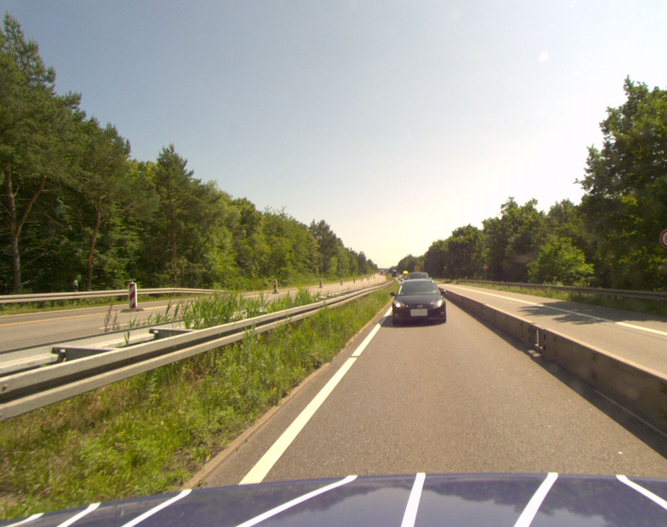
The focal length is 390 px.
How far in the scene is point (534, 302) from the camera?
761 inches

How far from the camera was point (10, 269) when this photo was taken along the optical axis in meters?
28.4

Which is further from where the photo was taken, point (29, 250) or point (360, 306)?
point (29, 250)

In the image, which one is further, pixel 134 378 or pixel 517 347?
pixel 517 347

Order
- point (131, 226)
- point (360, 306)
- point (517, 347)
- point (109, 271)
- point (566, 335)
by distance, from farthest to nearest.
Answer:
point (131, 226)
point (109, 271)
point (360, 306)
point (566, 335)
point (517, 347)

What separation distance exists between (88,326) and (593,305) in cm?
1993

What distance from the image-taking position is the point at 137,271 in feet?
114

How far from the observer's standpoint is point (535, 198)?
65463mm

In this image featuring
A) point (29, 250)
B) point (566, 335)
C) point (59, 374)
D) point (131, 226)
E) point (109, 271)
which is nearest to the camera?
point (59, 374)

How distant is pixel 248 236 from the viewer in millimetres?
69157

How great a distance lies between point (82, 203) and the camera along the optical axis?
3246 centimetres

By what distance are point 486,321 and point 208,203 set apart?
30608 mm

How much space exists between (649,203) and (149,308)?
76.1ft

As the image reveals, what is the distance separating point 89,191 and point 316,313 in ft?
80.1

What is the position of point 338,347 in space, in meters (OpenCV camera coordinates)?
(0.20, 1.86, 8.73)

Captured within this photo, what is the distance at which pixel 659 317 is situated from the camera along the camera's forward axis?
1113cm

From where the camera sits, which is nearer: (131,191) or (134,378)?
(134,378)

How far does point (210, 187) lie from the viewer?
41.6m

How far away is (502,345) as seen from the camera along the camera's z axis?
27.3ft

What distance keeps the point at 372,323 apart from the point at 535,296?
15.6 meters

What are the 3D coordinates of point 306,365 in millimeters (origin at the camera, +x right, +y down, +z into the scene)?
(-366, 1713, 6770)

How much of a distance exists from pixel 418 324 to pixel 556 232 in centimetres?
4762

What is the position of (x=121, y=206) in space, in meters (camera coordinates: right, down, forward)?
(-13.34, -3.68, 29.91)
